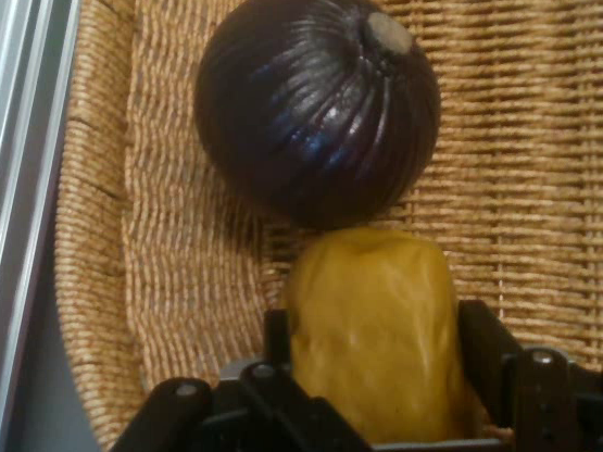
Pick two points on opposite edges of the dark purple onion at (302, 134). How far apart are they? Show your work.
Real size ≈ 6.5 cm
Edge pixels: (265, 209), (369, 0)
Apparent size = √((369 - 265)² + (209 - 0)²) = 233 px
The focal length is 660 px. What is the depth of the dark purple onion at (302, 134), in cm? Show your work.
Depth = focal length × real size / apparent size = 660 × 6.5 / 233 = 18.4 cm
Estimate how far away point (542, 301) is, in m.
0.21
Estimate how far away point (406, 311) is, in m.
0.17
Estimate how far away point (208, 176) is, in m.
0.23
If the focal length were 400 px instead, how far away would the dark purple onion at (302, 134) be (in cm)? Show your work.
Depth = focal length × real size / apparent size = 400 × 6.5 / 233 = 11.2 cm
